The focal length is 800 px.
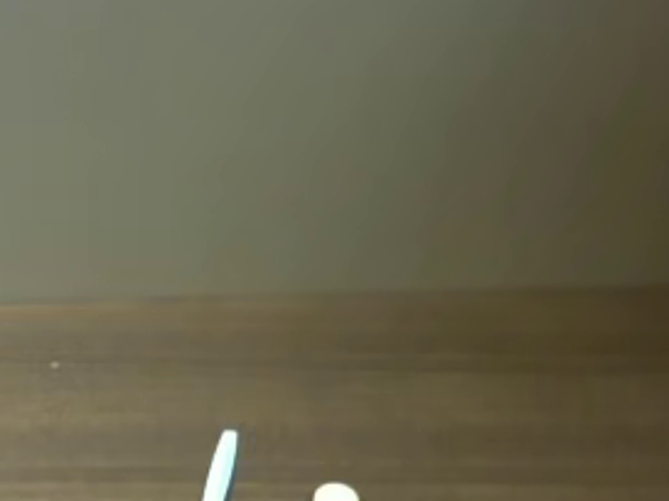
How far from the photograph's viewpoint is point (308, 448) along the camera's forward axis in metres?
0.45

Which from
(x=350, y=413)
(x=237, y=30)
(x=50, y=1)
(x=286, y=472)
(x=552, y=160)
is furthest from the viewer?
(x=552, y=160)

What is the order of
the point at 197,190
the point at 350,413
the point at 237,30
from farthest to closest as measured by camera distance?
1. the point at 197,190
2. the point at 237,30
3. the point at 350,413

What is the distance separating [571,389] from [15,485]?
0.34 meters

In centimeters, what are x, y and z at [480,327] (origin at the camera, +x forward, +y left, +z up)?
(61.0, -10.2, -5.7)

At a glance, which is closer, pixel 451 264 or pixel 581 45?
pixel 581 45

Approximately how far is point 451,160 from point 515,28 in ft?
0.33

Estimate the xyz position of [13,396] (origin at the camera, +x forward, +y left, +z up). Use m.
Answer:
(0.466, 0.198, -0.091)

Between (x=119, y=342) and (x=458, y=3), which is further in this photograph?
(x=458, y=3)

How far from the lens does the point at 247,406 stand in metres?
0.48

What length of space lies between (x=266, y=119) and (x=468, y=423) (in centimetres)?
25.3

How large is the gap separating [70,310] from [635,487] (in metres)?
0.39

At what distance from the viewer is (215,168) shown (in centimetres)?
58.9

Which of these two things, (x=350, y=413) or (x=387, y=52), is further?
(x=387, y=52)

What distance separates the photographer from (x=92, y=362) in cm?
51.4

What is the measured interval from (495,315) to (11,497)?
0.39m

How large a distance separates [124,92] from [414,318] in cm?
26.9

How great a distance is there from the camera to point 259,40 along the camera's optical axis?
22.10 inches

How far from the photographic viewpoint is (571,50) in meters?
0.61

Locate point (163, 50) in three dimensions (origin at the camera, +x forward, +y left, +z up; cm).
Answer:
(54.9, 11.8, 13.8)

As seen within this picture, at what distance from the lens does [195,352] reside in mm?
538

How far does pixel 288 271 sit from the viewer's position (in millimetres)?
634

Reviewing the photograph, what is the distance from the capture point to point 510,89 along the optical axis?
0.62 meters
